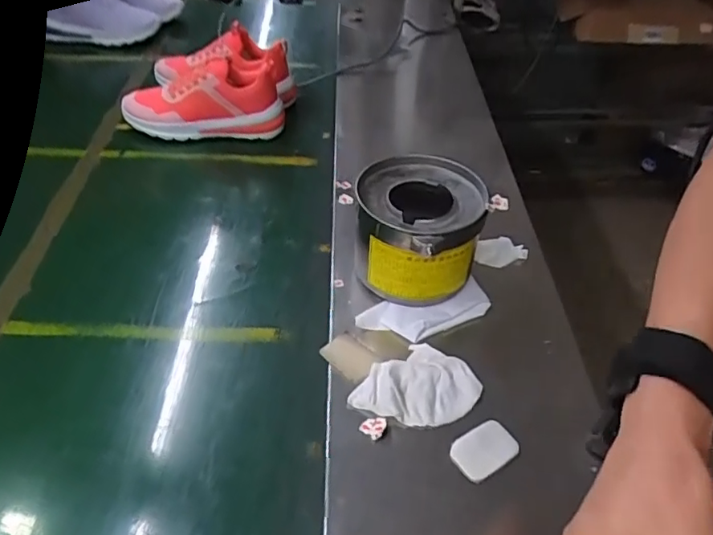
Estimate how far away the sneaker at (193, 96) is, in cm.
87.6
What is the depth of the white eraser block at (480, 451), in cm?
49.9
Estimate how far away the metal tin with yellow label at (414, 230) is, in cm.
62.7
